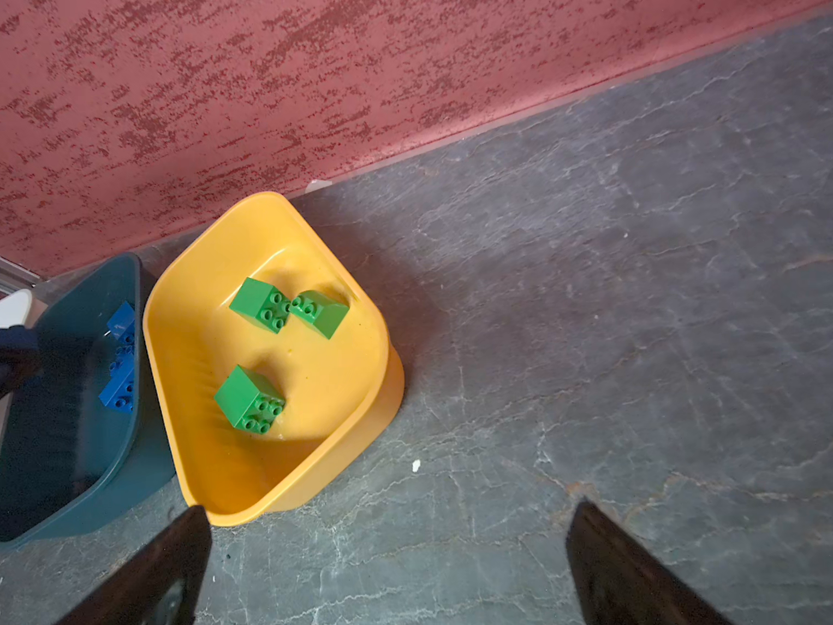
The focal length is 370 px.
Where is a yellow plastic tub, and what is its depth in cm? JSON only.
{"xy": [246, 474], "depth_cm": 27.6}
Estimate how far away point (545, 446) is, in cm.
22.2
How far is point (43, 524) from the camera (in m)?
0.27
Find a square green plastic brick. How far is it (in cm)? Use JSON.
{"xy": [250, 399], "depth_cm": 28.0}
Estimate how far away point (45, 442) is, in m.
0.36
